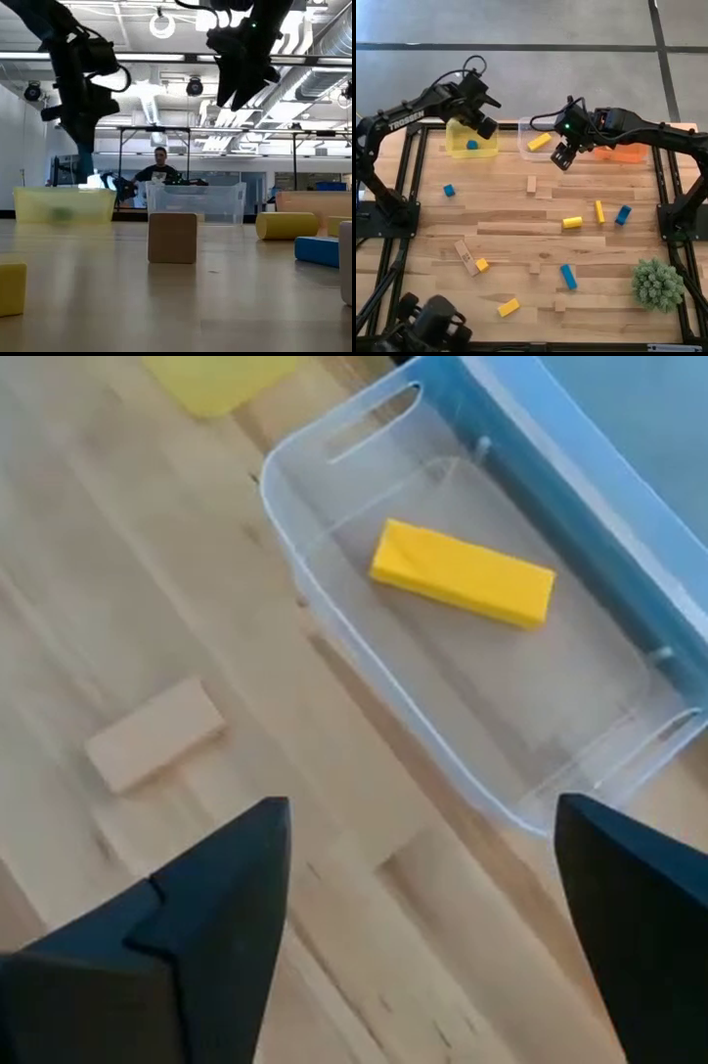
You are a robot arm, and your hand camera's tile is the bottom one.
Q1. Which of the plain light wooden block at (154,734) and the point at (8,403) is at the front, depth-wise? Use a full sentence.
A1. Weighing the plain light wooden block at (154,734) against the point at (8,403) for camera distance, the nearer is the plain light wooden block at (154,734).

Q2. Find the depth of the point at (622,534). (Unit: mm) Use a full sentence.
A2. In camera coordinates, the point at (622,534) has a depth of 327 millimeters.

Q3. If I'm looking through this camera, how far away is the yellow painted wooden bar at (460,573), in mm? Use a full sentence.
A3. The estimated depth of the yellow painted wooden bar at (460,573) from the camera is 320 millimeters.

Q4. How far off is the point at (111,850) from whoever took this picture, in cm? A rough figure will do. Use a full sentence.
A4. The range from the camera to the point at (111,850) is 30 centimeters.

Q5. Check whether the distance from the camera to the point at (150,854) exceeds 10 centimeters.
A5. Yes.

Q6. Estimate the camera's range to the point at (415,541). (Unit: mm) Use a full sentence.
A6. The point at (415,541) has a depth from the camera of 322 millimeters.

